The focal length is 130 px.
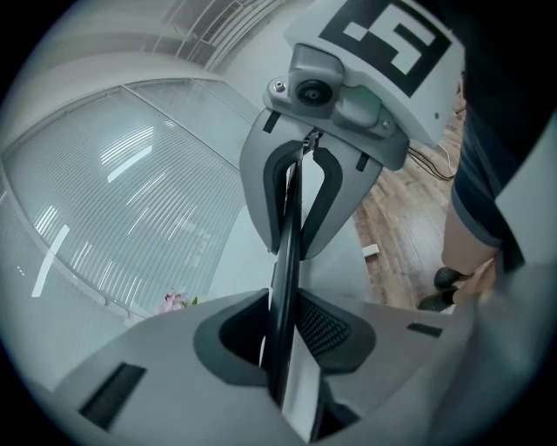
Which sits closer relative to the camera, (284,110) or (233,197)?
(284,110)

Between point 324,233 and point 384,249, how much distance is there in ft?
2.950

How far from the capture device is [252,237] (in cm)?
47.0

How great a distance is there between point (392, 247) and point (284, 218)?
930 mm

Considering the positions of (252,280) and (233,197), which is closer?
(252,280)

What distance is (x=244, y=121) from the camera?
4.471ft

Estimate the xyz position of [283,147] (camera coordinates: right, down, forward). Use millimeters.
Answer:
(4, -63, 102)

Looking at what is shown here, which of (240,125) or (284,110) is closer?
(284,110)

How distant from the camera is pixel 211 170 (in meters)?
0.759

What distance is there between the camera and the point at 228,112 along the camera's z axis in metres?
1.181

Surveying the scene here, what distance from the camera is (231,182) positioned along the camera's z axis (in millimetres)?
850

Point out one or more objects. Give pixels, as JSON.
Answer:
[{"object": "keyboard", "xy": [282, 288]}, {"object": "glass wall", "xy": [104, 219]}]

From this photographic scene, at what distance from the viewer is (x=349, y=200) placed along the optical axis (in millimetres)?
106

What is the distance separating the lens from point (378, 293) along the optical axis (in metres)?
0.606

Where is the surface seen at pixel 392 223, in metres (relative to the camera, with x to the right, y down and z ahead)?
(0.791, 0.006, 0.752)

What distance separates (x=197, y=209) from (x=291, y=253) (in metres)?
0.688

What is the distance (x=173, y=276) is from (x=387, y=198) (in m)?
1.432

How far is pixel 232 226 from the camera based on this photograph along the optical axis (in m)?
0.732
